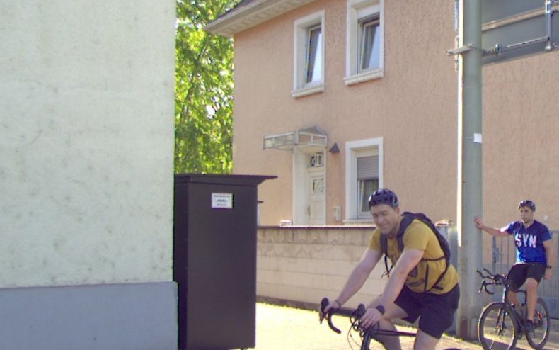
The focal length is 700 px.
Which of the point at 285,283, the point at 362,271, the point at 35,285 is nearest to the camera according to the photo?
the point at 362,271

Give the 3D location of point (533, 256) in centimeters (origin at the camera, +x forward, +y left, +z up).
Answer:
(888, -332, -101)

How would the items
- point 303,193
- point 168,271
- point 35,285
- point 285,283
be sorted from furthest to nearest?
point 303,193, point 285,283, point 168,271, point 35,285

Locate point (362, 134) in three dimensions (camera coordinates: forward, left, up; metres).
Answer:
(16.51, -1.98, 0.89)

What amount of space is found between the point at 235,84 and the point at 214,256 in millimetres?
14265

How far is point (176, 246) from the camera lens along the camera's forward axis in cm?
780

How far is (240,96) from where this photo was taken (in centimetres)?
2120

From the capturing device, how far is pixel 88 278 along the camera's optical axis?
6.83 m

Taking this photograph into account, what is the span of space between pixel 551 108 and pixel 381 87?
182 inches

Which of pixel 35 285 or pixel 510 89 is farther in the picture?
pixel 510 89

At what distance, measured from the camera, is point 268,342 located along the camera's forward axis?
28.5 ft

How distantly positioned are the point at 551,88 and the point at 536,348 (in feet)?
17.7

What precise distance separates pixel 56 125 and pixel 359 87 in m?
10.8

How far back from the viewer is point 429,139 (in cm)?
1471

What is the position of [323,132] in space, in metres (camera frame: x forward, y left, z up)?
(17.51, -1.10, 1.00)

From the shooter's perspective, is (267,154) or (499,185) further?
(267,154)

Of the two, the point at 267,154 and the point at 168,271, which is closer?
the point at 168,271

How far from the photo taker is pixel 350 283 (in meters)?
5.00

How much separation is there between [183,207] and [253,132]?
12.9 m

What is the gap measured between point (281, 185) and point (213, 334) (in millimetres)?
11750

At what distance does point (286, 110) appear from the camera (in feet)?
62.9

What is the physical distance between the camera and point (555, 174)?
12.2m

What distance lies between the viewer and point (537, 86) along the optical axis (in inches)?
496
